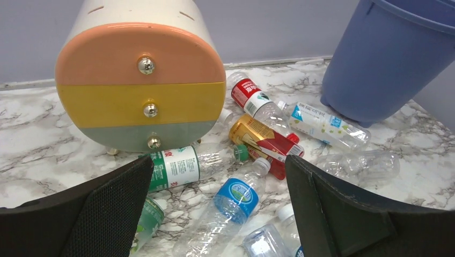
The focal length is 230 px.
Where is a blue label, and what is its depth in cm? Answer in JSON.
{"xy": [236, 190], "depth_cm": 36.1}
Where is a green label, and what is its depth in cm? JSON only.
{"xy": [152, 215], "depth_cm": 32.0}
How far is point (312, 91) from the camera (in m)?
0.675
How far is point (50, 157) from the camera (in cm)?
40.8
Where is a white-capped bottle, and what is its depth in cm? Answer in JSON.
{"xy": [321, 125], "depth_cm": 50.5}
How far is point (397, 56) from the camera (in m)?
0.446
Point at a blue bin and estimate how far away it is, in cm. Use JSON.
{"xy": [395, 50], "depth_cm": 44.1}
